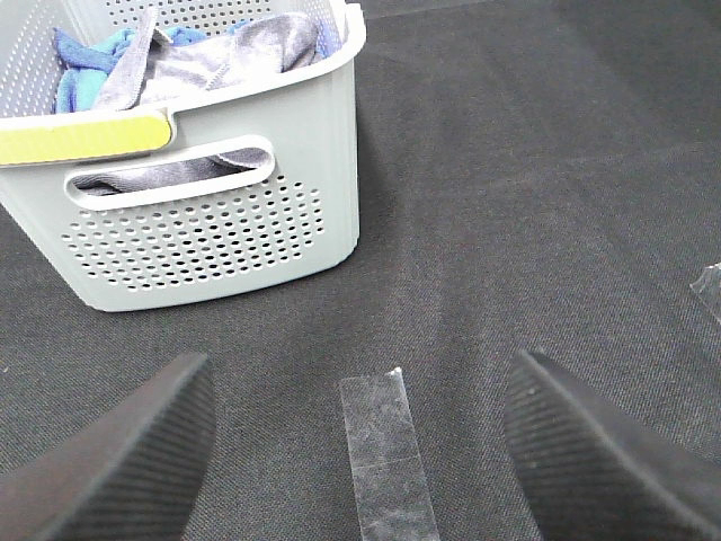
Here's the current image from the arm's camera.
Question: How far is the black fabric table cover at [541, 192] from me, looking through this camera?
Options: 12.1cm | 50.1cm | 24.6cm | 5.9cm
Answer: 50.1cm

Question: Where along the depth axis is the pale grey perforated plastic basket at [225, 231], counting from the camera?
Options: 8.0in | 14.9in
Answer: 14.9in

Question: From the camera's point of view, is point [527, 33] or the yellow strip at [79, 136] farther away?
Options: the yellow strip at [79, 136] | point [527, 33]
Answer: point [527, 33]

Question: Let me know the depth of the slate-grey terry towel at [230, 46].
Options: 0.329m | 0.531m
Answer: 0.531m

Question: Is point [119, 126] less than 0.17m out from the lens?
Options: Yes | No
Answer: No

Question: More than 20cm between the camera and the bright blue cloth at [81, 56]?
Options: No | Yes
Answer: Yes

